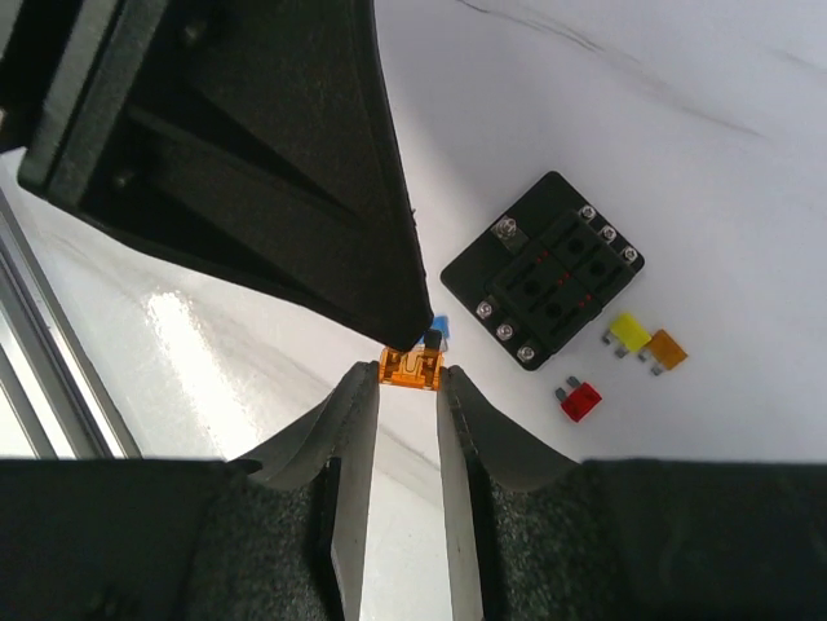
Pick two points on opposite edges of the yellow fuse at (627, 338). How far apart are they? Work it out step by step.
Real size ≈ 1.9 cm
Edges: (613, 322), (638, 350)
Size in the image = √((638 - 613)² + (350 - 322)²) = 38 px
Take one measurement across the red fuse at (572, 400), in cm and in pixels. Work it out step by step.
Real size ≈ 1.9 cm
Edges: (564, 410), (589, 384)
Size in the image = √((589 - 564)² + (410 - 384)²) = 36 px
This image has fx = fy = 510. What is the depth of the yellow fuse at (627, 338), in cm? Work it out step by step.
Depth = focal length × real size / size in the image = 510 × 1.9 / 38 = 25.5 cm
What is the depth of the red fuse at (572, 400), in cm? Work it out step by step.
Depth = focal length × real size / size in the image = 510 × 1.9 / 36 = 26.9 cm
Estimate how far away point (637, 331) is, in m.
0.260
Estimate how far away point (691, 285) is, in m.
0.264
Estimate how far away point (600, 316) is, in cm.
26.4
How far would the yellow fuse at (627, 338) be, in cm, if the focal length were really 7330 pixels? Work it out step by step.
Depth = focal length × real size / size in the image = 7330 × 1.9 / 38 = 366.5 cm
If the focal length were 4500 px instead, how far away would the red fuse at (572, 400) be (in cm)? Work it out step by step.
Depth = focal length × real size / size in the image = 4500 × 1.9 / 36 = 237.5 cm
